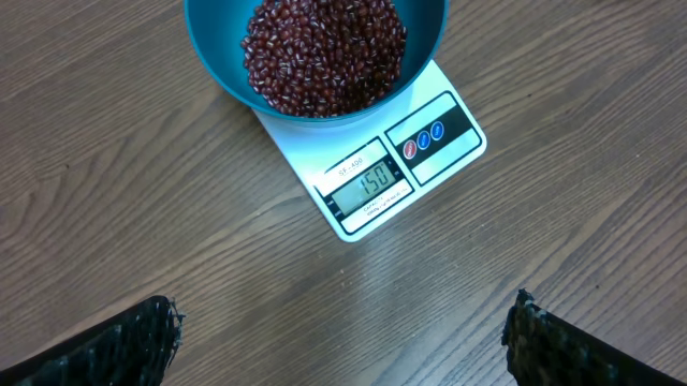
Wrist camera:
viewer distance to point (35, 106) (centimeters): 31
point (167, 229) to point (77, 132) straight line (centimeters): 12
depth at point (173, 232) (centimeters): 30
